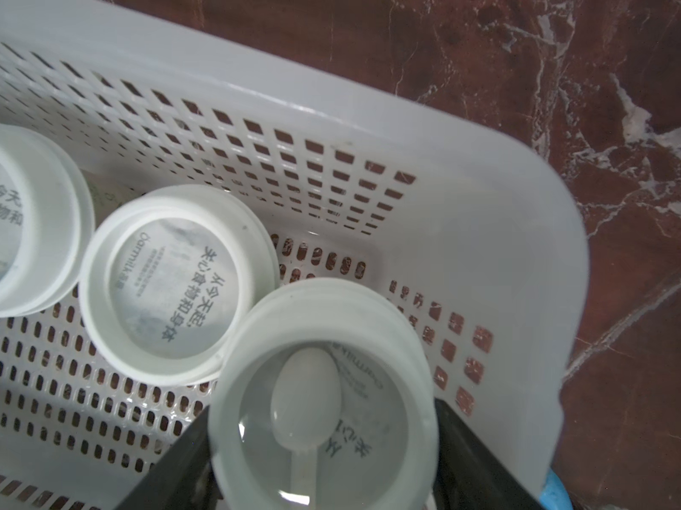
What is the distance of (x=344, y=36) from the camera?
0.179 m

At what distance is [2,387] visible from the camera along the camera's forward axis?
0.595ft

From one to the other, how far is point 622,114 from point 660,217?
65 millimetres

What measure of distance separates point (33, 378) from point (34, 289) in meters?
0.131

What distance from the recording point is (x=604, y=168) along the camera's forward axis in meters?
0.186

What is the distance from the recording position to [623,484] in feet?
0.654

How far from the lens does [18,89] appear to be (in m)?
0.113

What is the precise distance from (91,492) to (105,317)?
0.541ft

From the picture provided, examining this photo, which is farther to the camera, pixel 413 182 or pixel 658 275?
pixel 658 275

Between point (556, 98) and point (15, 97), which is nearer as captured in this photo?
point (15, 97)

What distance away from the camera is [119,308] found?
10.5 centimetres

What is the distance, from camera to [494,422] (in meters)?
0.091

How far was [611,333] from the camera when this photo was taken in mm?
193

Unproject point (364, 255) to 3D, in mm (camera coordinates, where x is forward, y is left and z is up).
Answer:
(179, -14, 0)

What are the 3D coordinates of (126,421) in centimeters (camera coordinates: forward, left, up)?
(18.4, 14.2, -10.3)

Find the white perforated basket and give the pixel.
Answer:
[502, 221]

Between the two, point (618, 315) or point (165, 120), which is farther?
point (618, 315)

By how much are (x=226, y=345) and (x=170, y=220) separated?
48mm
